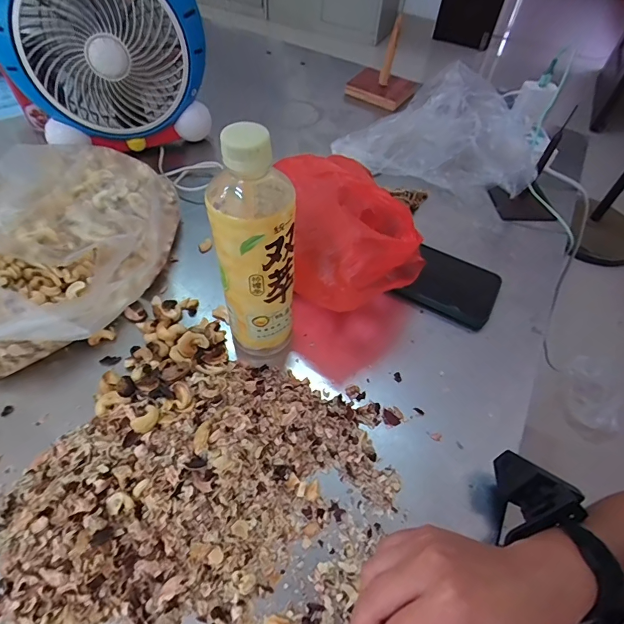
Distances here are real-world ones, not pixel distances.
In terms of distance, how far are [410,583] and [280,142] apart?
71.6 cm

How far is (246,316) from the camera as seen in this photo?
339 millimetres

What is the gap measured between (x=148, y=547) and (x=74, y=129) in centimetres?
53.5

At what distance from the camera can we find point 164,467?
299 mm

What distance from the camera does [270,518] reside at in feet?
0.988

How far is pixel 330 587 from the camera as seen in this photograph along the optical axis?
0.279 meters

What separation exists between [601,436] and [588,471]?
0.120 metres

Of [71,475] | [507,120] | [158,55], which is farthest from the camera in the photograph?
[507,120]

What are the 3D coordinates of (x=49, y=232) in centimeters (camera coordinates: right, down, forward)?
(-25.1, -7.6, 38.0)

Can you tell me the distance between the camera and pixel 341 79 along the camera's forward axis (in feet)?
2.613

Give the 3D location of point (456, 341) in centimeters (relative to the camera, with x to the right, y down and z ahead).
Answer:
(15.2, 3.2, 41.9)

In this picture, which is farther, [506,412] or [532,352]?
[532,352]

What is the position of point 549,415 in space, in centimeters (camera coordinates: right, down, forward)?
(70.9, 30.8, 118.4)

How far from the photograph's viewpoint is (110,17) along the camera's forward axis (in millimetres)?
472

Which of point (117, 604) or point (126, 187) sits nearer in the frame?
point (117, 604)

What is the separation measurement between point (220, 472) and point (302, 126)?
2.041ft

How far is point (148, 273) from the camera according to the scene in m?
0.421

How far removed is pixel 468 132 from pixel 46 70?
56.5cm

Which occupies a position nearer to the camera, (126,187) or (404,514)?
(404,514)

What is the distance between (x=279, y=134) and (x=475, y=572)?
29.01 inches

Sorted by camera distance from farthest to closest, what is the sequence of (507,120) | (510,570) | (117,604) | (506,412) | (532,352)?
(507,120) > (532,352) > (506,412) > (117,604) > (510,570)

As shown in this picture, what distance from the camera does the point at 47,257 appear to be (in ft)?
1.224

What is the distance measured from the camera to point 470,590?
0.678 ft
